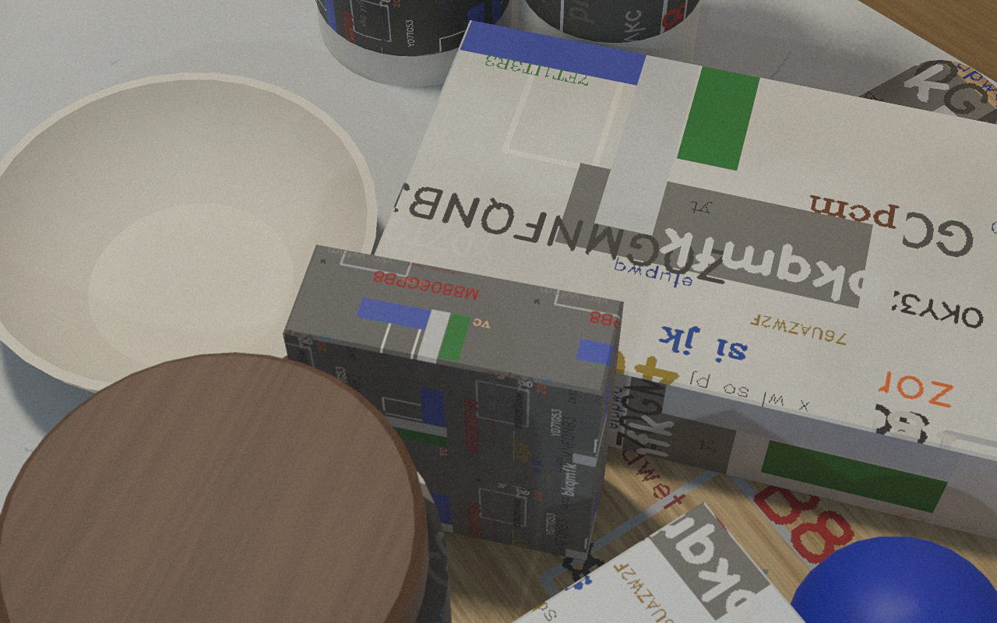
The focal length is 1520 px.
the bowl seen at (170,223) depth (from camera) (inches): 19.0
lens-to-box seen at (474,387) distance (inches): 14.1
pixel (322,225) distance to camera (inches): 18.6
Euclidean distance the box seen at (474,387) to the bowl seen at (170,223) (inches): 6.5
